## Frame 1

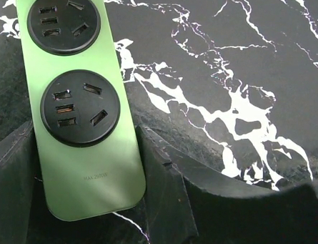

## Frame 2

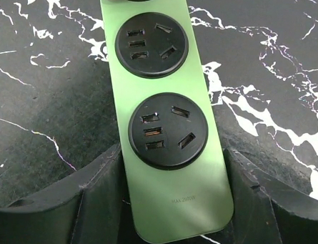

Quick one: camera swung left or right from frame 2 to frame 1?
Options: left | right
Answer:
right
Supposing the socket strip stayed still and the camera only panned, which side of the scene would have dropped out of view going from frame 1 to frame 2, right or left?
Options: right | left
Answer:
right
